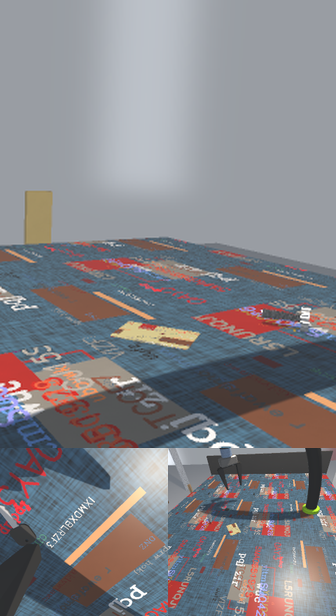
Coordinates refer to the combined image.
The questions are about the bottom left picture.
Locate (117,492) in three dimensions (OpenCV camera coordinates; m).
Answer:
(0.037, -0.043, 0.203)

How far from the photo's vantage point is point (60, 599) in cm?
28.9

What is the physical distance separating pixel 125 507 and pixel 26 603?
21.2 centimetres

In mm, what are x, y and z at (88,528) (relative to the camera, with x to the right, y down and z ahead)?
(6, -4, 227)

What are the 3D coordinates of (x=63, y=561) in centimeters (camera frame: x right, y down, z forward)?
(-2.6, 3.9, 25.3)

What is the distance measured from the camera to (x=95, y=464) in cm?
19.0

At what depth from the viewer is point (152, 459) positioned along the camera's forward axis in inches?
7.21

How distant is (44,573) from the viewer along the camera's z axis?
0.27 meters

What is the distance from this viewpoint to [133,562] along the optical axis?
9.83 inches

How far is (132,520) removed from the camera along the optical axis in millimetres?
218

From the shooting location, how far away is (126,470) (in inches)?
7.49

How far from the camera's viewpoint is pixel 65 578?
26.8 centimetres

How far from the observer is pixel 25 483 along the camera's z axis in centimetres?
20.3
